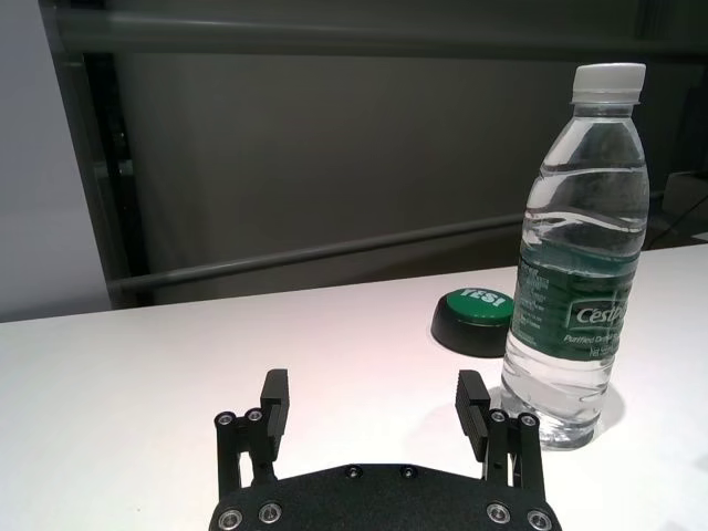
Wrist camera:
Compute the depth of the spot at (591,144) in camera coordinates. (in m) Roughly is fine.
About 0.22 meters
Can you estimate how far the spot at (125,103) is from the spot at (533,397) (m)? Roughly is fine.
About 0.86 meters
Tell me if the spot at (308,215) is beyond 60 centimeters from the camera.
Yes
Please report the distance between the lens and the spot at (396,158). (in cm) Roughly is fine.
About 105 centimeters
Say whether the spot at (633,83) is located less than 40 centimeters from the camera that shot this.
Yes
